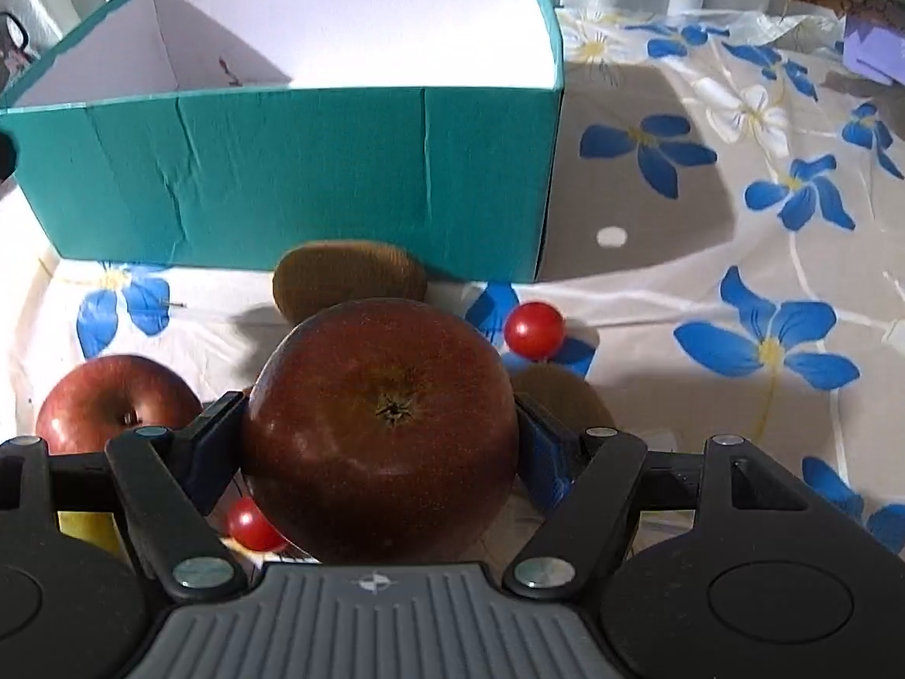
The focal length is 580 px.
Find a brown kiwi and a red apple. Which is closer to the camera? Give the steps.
Brown kiwi: pixel (321, 274), depth ≈ 25.4 cm
Red apple: pixel (110, 396), depth ≈ 19.5 cm
Comparison: 19.5 < 25.4
Answer: red apple
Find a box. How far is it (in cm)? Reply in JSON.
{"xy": [243, 109], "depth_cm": 22.7}
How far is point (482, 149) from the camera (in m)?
0.229
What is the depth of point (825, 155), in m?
0.325
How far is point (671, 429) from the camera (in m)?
0.220
